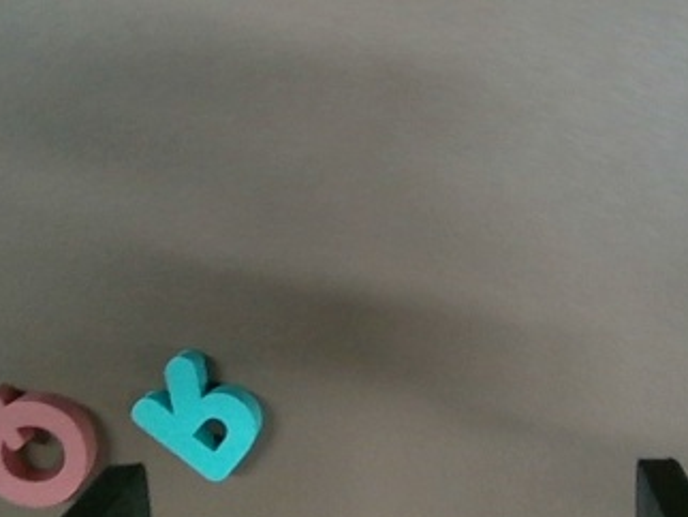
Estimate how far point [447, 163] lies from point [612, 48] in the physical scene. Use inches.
2.3 in

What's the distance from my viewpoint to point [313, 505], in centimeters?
26.3 cm

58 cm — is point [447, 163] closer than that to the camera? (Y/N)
Y

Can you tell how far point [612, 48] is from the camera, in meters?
0.225 m

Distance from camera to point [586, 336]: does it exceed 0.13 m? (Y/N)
Y

